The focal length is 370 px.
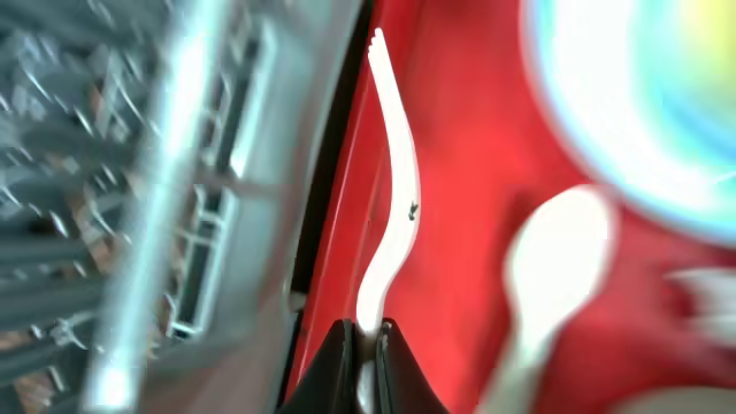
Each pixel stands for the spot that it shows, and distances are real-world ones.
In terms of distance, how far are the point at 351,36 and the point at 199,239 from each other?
0.10m

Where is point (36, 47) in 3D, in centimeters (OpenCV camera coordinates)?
(-16.9, -8.2, 18.9)

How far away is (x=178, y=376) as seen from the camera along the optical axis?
10.3cm

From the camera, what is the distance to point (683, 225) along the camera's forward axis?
0.15 metres

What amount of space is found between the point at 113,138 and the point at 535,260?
0.20 meters

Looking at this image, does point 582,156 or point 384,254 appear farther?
point 582,156

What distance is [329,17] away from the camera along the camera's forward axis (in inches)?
5.02

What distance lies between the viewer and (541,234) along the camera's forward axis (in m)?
0.15

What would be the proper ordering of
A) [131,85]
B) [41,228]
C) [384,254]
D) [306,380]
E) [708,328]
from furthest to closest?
[41,228] → [131,85] → [708,328] → [384,254] → [306,380]

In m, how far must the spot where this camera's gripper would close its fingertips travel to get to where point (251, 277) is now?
0.05

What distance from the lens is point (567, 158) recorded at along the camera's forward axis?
0.16m

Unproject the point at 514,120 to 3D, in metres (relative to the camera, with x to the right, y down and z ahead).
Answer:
(0.064, -0.038, 0.162)

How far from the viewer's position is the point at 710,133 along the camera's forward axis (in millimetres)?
142

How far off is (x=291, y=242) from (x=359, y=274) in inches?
1.66

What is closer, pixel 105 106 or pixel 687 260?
pixel 687 260

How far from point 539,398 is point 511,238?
0.07 metres

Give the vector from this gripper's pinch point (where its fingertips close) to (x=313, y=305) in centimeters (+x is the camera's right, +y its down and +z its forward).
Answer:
(-2.3, 0.8, 6.5)

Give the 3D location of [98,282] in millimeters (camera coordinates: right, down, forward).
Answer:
(-134, 37, 183)

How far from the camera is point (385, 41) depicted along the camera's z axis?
16.3 cm

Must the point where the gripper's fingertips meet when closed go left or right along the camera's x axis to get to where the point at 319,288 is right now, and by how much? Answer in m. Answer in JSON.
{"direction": "left", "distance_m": 0.020}

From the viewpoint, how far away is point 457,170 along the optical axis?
6.53 inches

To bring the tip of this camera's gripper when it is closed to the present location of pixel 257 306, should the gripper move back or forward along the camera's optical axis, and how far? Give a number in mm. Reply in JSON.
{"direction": "forward", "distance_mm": 35}

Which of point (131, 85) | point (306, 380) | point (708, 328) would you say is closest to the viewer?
point (306, 380)

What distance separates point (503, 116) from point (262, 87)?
0.10 metres

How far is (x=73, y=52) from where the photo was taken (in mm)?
189

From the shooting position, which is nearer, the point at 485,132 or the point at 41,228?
the point at 485,132

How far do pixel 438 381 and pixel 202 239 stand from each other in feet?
0.39
